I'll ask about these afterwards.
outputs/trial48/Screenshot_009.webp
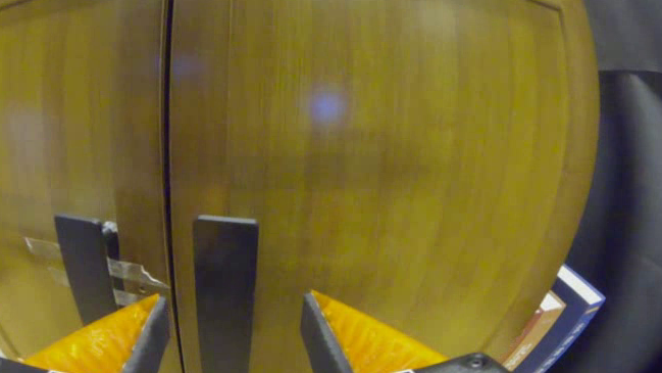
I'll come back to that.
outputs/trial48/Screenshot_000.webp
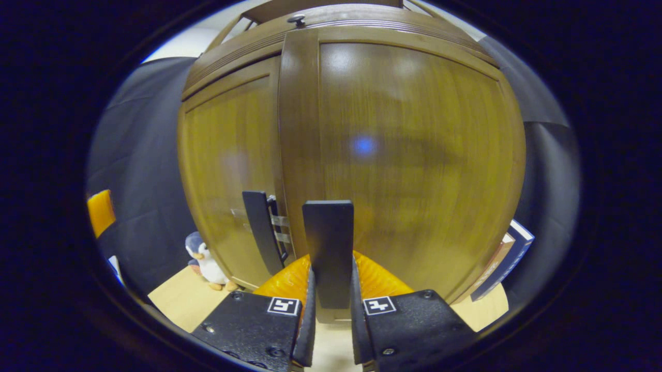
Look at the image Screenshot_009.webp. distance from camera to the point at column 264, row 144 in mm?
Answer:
176
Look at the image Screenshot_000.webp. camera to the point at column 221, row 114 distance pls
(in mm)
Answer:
174
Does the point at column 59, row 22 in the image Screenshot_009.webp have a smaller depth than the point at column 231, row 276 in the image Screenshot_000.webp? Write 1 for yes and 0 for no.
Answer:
1
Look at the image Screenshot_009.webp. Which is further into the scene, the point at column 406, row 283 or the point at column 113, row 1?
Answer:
point at column 406, row 283
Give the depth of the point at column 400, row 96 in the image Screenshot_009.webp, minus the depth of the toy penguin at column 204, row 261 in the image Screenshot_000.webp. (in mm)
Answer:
-159
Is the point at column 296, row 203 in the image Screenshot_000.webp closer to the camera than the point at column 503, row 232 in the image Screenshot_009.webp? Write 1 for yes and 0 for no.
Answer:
1
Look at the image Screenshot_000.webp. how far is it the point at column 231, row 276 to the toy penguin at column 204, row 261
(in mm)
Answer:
112
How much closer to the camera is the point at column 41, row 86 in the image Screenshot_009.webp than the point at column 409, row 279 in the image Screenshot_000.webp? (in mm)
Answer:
52
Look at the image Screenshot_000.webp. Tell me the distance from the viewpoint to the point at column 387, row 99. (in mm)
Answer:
127
